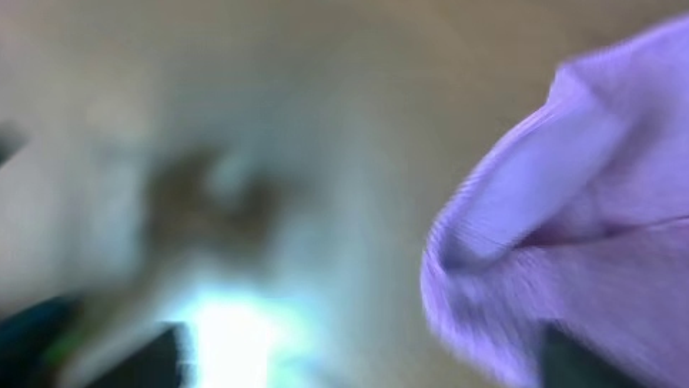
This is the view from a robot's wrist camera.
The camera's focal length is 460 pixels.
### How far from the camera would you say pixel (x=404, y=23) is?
Looking through the camera, pixel (x=404, y=23) is about 12.0 in away.

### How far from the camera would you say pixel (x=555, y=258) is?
Looking through the camera, pixel (x=555, y=258) is about 11.0 in away.

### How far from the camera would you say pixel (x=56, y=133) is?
Looking through the camera, pixel (x=56, y=133) is about 14.1 in away.

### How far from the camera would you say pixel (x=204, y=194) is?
Looking through the camera, pixel (x=204, y=194) is about 13.1 in away.

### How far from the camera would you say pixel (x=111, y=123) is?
Looking through the camera, pixel (x=111, y=123) is about 13.7 in away.

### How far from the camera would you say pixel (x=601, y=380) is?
Looking through the camera, pixel (x=601, y=380) is about 2.8 in away.

